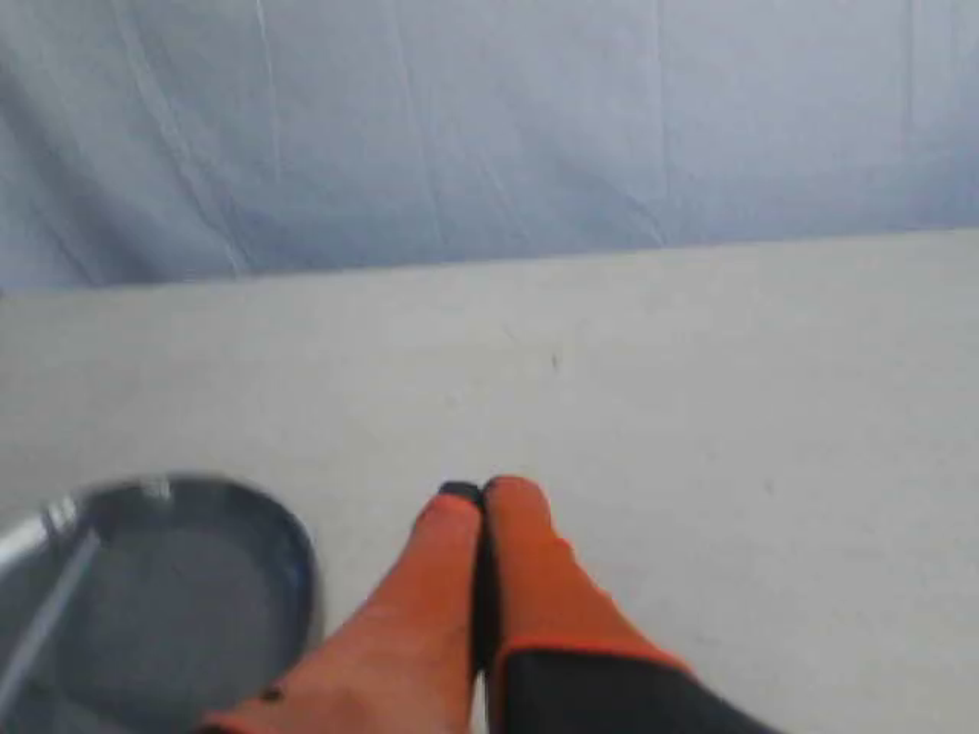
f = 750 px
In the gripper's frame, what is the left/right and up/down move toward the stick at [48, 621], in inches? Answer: 8.8 in left, then 8.0 in down.
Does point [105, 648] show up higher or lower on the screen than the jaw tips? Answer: Lower.
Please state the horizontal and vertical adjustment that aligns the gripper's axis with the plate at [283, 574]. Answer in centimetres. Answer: 10.2 cm left, then 18.1 cm down.
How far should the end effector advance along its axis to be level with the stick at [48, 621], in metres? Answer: 0.218 m.
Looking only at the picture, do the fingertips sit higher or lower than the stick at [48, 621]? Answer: Higher.
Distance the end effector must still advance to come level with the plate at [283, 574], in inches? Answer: 8.8 in.
